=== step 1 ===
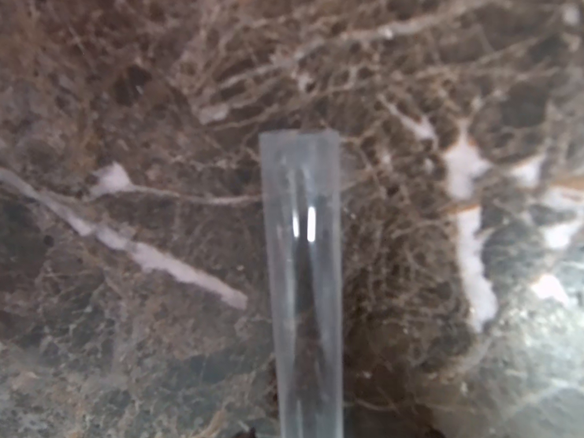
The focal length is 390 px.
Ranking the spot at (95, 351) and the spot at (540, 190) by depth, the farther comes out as the spot at (95, 351).
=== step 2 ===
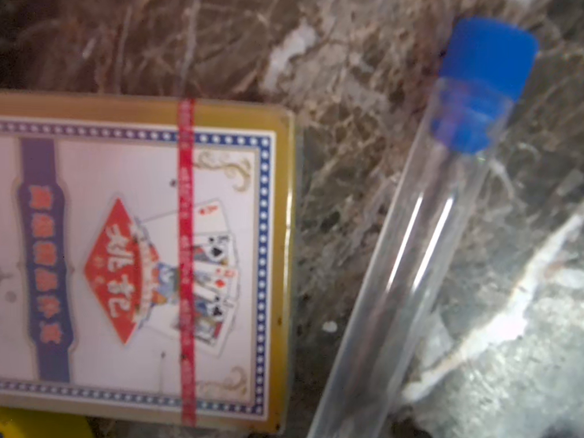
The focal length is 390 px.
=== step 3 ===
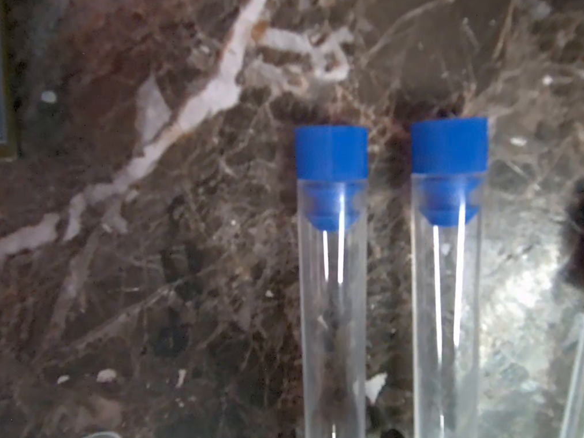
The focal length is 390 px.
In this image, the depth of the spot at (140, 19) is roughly 9.3 centimetres.
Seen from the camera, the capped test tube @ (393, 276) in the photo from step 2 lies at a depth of 8.7 centimetres.
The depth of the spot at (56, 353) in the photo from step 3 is 10.9 centimetres.
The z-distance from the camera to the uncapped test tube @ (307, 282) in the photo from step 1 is 8.9 centimetres.
